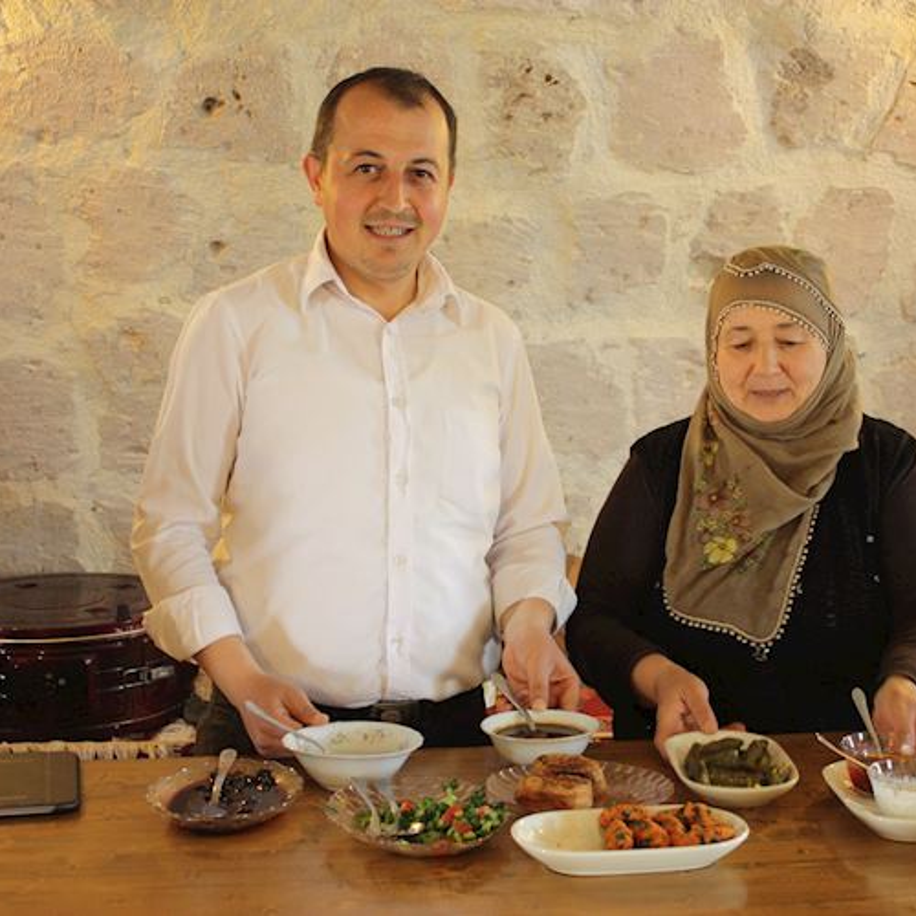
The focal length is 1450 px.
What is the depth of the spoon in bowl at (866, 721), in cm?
197.9
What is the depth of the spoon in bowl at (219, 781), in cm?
177.1
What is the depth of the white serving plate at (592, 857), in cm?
161.1
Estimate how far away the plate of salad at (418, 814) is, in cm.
167.8
